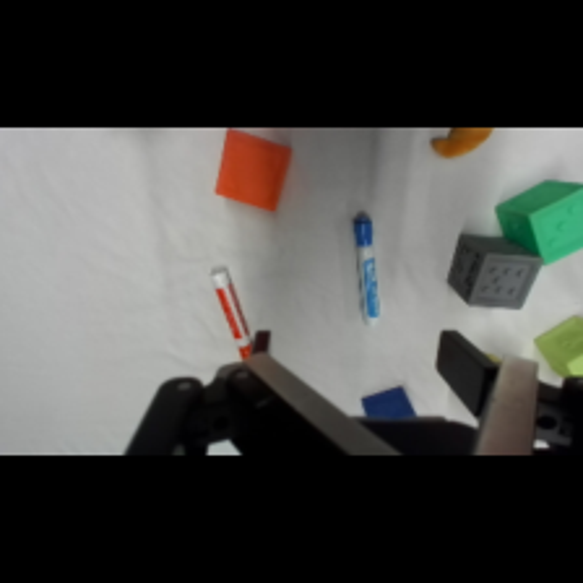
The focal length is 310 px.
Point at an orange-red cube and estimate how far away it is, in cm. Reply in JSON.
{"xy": [253, 170], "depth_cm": 26.2}
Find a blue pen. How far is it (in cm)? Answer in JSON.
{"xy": [368, 266], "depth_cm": 33.3}
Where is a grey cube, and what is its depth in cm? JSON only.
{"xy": [495, 269], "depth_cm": 28.7}
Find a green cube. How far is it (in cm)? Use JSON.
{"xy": [545, 214], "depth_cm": 26.9}
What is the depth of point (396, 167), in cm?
31.5
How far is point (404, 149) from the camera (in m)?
0.31
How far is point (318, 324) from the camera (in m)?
0.38
